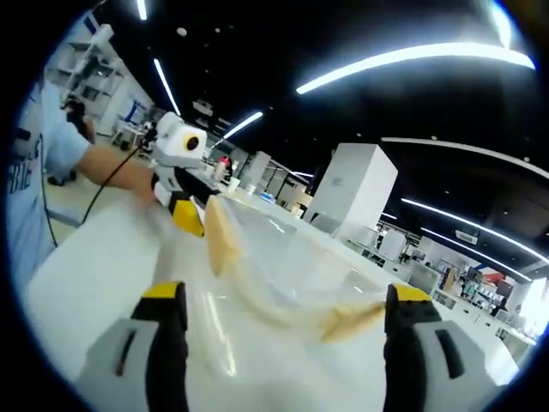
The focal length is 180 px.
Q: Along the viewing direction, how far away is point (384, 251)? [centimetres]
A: 223.8 cm
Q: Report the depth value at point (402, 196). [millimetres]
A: 4482 mm
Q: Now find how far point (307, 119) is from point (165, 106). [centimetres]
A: 531.3 cm
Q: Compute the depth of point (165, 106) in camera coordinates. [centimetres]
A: 473.9 cm
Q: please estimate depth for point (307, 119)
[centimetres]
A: 368.5 cm
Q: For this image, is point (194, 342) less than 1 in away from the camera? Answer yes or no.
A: No
